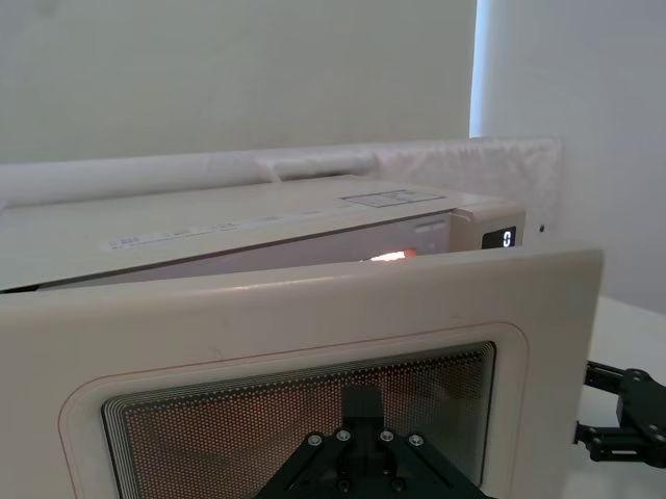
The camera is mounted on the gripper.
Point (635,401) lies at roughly 0.341 m from the camera.
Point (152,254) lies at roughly 0.247 m from the camera.
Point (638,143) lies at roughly 0.849 m from the camera.
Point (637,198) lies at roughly 0.871 m from the camera.
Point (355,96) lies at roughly 0.765 m from the camera.
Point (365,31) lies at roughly 0.746 m from the camera.
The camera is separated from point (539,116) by 0.944 m.
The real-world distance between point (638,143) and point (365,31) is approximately 0.609 m.
